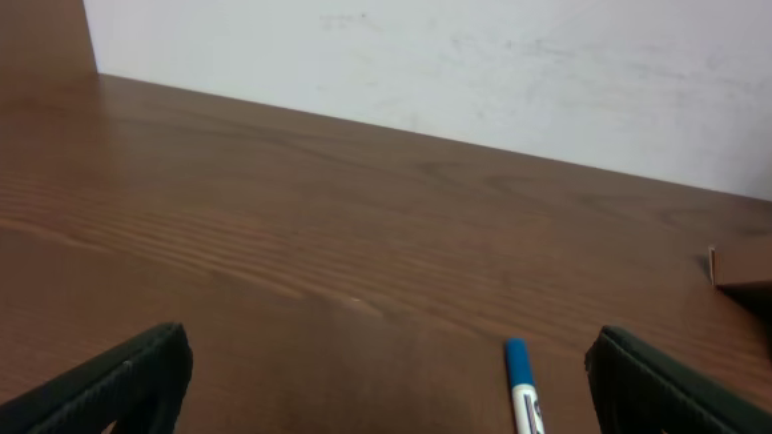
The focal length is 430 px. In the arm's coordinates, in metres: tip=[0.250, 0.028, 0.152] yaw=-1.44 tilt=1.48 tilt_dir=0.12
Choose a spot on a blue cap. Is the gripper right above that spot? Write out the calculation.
Blue cap: pixel (521, 376)
Going straight down, the gripper lands: below the picture
Gap right in the picture ≈ 0.108 m
Gap up in the picture ≈ 0.113 m
Picture right, in the arm's axes = (cos(yaw), sin(yaw)) = (cos(-1.44), sin(-1.44)) = (0.130, -0.991)
Picture up, in the arm's axes = (-sin(yaw), cos(yaw)) = (0.991, 0.130)
Move = gap right × picture right + gap up × picture up = 0.108 × (0.130, -0.991) + 0.113 × (0.991, 0.130) = (0.126, -0.092) m
Goal = tip + move = (0.250, 0.028) + (0.126, -0.092) = (0.376, -0.064) m
Distance to move = √(0.126² + (-0.092)²) = 0.156 m
Lined up (within 0.02 m)? 0.156 ≥ 0.02, so no
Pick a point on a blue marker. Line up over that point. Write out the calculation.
Blue marker: pixel (526, 408)
Going straight down, the gripper lands: below the picture
Gap right in the picture ≈ 0.105 m
Gap up in the picture ≈ 0.090 m
Picture right, in the arm's axes = (cos(yaw), sin(yaw)) = (cos(-1.44), sin(-1.44)) = (0.130, -0.991)
Picture up, in the arm's axes = (-sin(yaw), cos(yaw)) = (0.991, 0.130)
Move = gap right × picture right + gap up × picture up = 0.105 × (0.130, -0.991) + 0.090 × (0.991, 0.130) = (0.103, -0.092) m
Goal = tip + move = (0.250, 0.028) + (0.103, -0.092) = (0.353, -0.064) m
Distance to move = √(0.103² + (-0.092)²) = 0.138 m
Lined up to begin with (within 0.02 m)? 0.138 ≥ 0.02, so no
